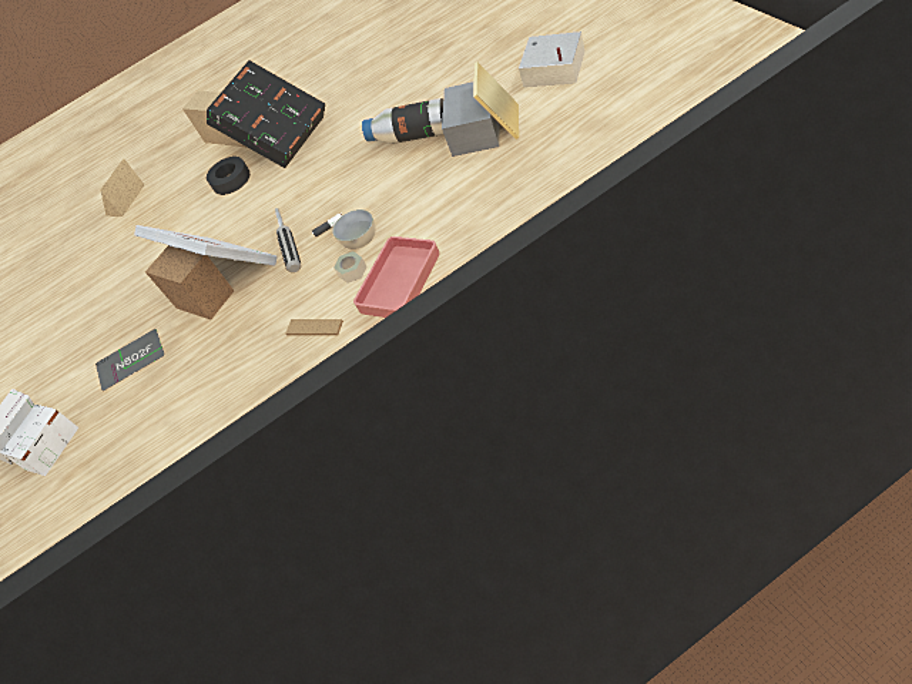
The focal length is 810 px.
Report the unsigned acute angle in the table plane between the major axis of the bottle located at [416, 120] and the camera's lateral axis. 5 degrees
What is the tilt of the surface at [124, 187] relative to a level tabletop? 90 degrees
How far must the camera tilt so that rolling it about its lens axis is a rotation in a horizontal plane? 41 degrees
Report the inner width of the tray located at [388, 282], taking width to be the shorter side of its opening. 61 mm
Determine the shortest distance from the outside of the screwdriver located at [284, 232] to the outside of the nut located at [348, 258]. 55 mm
